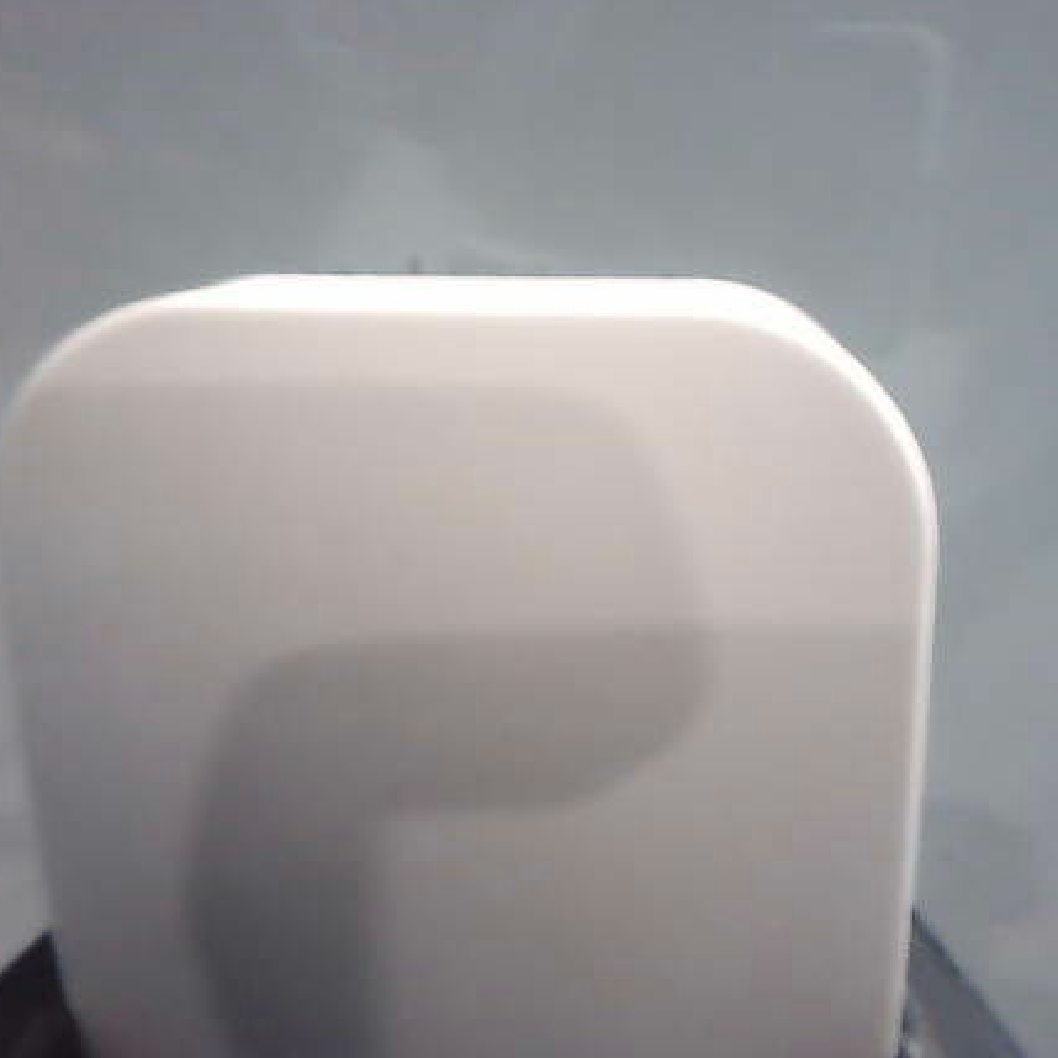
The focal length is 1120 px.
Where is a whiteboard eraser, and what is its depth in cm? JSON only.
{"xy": [472, 615], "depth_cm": 7.8}
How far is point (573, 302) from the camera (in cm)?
7.4
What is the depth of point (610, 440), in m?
0.076
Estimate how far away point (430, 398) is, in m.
0.075
